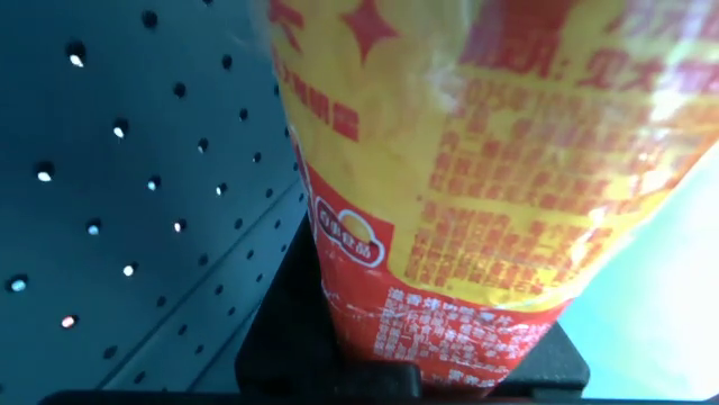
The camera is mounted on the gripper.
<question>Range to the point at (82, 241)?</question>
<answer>Its depth is about 4.6 inches.</answer>
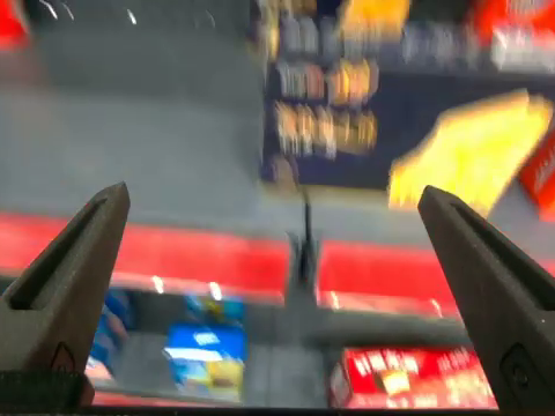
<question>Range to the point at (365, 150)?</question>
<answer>Its depth is about 9.6 inches.</answer>
